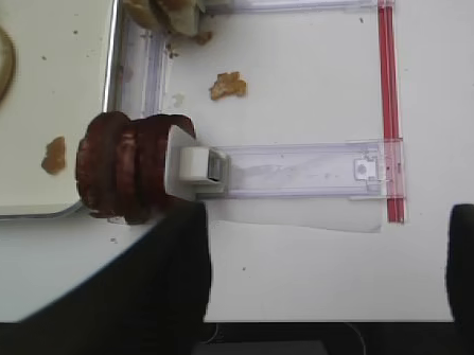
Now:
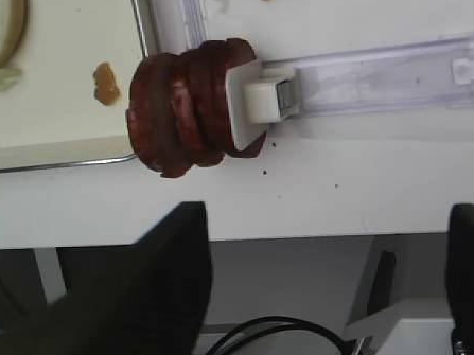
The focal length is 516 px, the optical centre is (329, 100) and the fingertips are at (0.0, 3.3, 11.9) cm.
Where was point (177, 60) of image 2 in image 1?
[130, 122]
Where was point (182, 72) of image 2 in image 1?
[133, 128]
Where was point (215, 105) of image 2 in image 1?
[155, 155]
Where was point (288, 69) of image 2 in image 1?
[222, 151]
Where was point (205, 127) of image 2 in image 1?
[141, 175]
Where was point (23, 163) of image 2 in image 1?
out of view
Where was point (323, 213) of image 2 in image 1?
[230, 298]
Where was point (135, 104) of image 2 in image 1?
[89, 136]
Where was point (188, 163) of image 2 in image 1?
[117, 210]
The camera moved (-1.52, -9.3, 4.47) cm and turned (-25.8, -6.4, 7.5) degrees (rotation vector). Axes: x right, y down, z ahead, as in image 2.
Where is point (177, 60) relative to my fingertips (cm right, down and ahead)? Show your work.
In image 1: (130, 122)
Lens distortion: small
Corrected for the turn = (130, 122) rotated by (25.8, 6.4, -7.5) degrees = (171, -94)
Disparity in y = -94 - 60 = -154 px
Pixels from centre = -94 - 100 = -194 px
Depth = (focal length * move down - pixels from centre * move ahead) / disparity = (516 * (-9.3) - (-194) * 4.47) / (-154) = (-4798.8 - (-867.18)) / (-154) = -3931.62 / (-154) = 25.5 cm
Right of the camera = (x - centre x) * depth / focal length = (177 - 329) * 25.5 / 516 = -7.5 cm
Down from the camera = (y - centre y) * depth / focal length = (60 - 100) * 25.5 / 516 = -2.0 cm
From the fingertips = (right, down, depth) - fingertips = (-7.5, -2.0, 25.5) - (0.0, 3.3, 11.9) = (-7.5, -5.3, 13.6) cm
Between the fingers? no
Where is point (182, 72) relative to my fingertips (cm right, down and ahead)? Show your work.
In image 1: (133, 128)
Lens distortion: small
Corrected for the turn = (133, 128) rotated by (25.8, 6.4, -7.5) degrees = (176, -88)
Disparity in y = -88 - 72 = -160 px
Pixels from centre = -88 - 100 = -188 px
Depth = (focal length * move down - pixels from centre * move ahead) / disparity = (516 * (-9.3) - (-188) * 4.47) / (-160) = (-4798.8 - (-840.36)) / (-160) = -3958.44 / (-160) = 24.7 cm
Right of the camera = (x - centre x) * depth / focal length = (182 - 329) * 24.7 / 516 = -7.0 cm
Down from the camera = (y - centre y) * depth / focal length = (72 - 100) * 24.7 / 516 = -1.3 cm
From the fingertips = (right, down, depth) - fingertips = (-7.0, -1.3, 24.7) - (0.0, 3.3, 11.9) = (-7.0, -4.6, 12.8) cm
Between the fingers? no
